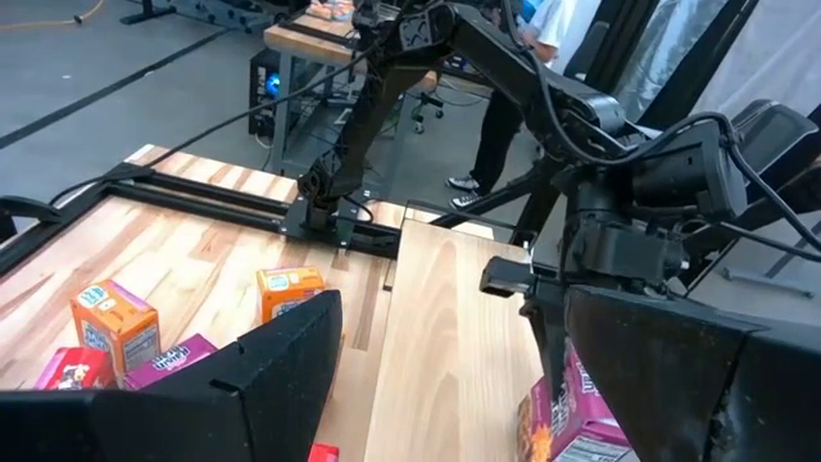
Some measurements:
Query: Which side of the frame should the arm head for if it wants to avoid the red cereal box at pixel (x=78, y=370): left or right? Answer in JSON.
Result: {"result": "right"}
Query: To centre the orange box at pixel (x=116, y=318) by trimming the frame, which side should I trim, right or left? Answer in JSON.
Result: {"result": "right"}
